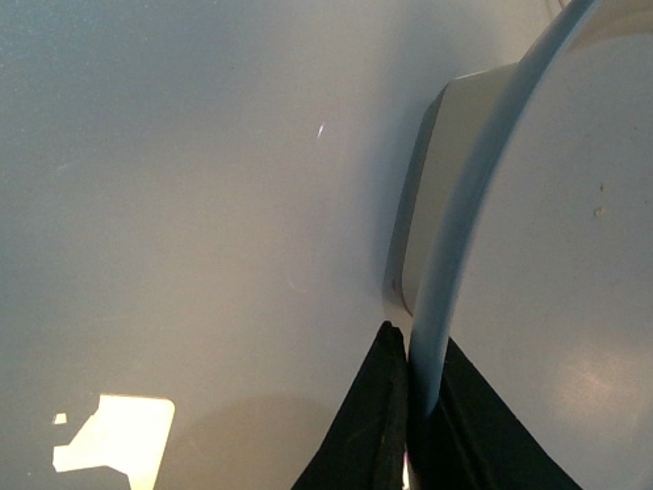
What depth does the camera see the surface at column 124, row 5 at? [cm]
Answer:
34.6 cm
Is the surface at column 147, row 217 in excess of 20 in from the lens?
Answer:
Nope
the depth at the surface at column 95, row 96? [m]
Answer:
0.339 m
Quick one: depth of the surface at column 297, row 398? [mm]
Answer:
431 mm
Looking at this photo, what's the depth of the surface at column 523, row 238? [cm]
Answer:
12.0 cm
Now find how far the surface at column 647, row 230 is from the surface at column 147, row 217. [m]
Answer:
0.305 m
